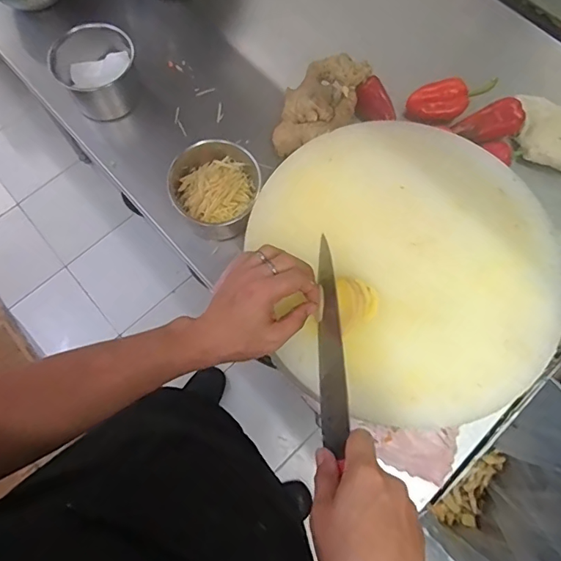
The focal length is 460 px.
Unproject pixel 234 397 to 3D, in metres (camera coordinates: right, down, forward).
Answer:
(-0.136, 0.330, 1.367)

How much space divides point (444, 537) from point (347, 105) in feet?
2.984

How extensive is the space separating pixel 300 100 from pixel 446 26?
55.2cm

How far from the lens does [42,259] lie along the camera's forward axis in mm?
1571

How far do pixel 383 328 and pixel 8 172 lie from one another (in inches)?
59.16

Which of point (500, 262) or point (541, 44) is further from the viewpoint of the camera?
point (541, 44)

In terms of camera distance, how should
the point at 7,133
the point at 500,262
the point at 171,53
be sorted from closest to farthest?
the point at 500,262, the point at 171,53, the point at 7,133

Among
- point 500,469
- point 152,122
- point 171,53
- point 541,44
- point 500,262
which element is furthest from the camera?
point 500,469

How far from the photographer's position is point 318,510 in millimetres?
382

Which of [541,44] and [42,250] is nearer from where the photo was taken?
[541,44]

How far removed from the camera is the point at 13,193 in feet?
4.907

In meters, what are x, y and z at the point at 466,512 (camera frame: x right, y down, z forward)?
(0.407, 0.503, 1.114)

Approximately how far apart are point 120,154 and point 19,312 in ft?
3.038

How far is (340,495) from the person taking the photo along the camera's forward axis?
0.378 meters

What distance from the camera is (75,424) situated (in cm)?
41.1

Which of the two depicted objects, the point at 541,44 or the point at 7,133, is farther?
the point at 7,133

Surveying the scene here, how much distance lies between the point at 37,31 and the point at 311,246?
639mm

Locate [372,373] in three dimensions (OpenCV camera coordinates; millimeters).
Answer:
(95, 96, 510)

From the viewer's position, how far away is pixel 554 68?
928 millimetres

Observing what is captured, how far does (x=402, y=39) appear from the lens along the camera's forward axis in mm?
1003

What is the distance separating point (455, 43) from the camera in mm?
983

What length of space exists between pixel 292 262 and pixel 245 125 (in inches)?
13.31

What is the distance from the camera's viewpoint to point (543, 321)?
20.71 inches
